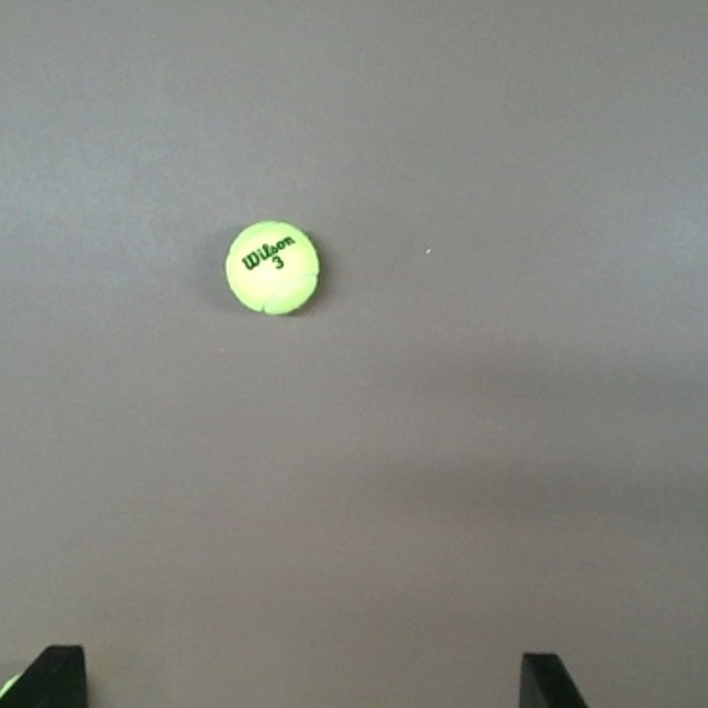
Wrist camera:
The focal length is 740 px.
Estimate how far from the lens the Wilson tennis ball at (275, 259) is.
0.529 meters
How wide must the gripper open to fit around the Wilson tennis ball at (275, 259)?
0.066 meters
